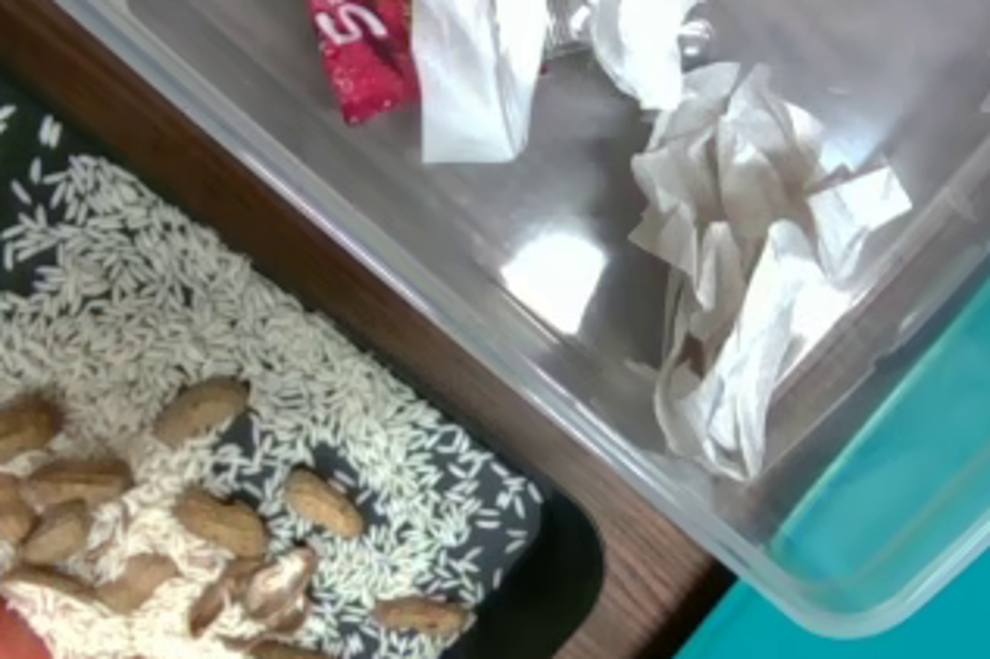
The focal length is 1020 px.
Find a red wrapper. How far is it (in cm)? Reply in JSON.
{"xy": [360, 17], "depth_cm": 22.5}
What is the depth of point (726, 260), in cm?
22.9
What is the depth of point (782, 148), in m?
0.24
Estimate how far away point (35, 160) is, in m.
0.26
